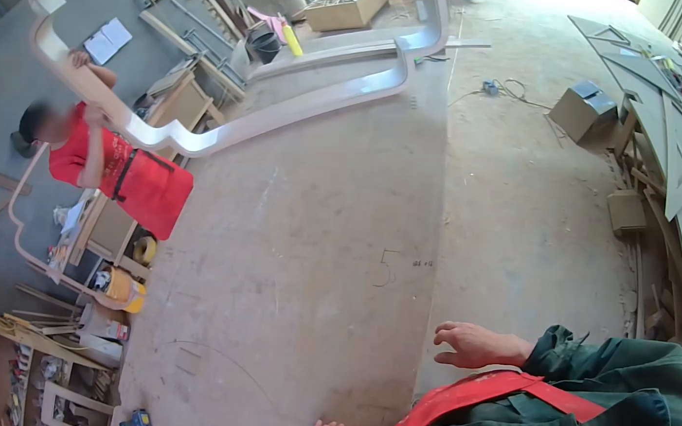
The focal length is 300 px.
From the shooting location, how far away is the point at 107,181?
3.938 ft

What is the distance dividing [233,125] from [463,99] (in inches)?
69.79

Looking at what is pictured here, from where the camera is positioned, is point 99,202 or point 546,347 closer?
point 546,347

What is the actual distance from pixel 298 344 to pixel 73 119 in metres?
1.320

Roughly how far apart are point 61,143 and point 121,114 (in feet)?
1.107

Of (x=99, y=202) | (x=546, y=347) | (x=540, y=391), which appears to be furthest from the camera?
(x=99, y=202)

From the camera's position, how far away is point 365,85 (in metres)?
1.166

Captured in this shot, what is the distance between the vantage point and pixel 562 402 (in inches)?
7.01

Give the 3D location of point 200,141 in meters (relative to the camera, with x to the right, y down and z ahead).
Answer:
(-0.649, -0.349, 1.267)

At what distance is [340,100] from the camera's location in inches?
47.18

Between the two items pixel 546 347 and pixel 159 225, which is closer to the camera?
pixel 546 347

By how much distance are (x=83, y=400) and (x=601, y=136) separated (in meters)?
4.201

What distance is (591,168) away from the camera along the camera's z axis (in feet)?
5.153

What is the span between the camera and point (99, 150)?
0.952 metres

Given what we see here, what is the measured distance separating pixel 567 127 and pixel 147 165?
278.6 centimetres

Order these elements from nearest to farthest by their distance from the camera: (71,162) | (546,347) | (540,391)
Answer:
(540,391) → (546,347) → (71,162)

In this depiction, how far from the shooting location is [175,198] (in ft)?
4.982

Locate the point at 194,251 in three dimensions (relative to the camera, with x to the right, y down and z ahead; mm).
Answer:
(-521, 128, 969)

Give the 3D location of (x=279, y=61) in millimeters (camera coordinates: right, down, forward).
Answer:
(-356, -925, 1627)

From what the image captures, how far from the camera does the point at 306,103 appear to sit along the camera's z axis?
1.249m

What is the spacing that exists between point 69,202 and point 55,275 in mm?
716

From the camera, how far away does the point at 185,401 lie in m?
0.672
